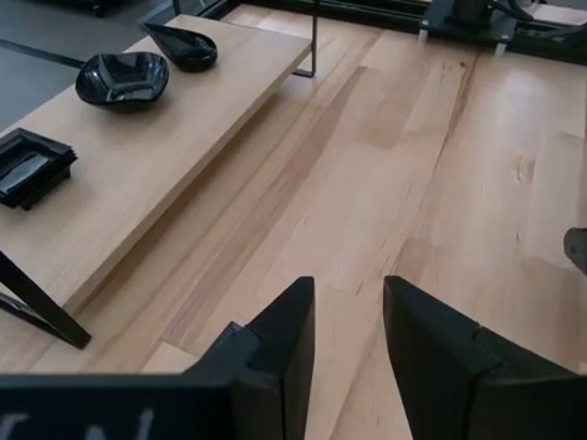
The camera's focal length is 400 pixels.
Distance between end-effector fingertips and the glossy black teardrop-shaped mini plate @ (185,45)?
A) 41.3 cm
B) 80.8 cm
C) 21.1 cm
A)
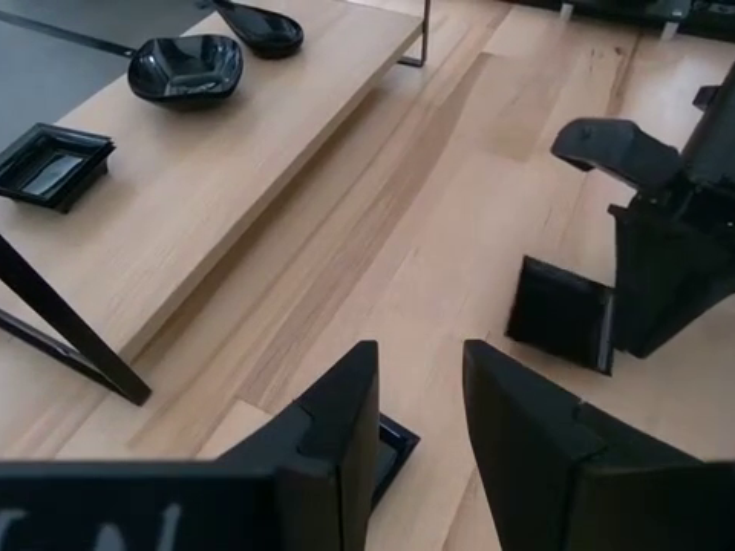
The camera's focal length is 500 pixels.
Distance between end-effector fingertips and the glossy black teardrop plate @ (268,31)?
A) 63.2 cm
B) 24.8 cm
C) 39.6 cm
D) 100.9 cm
C)
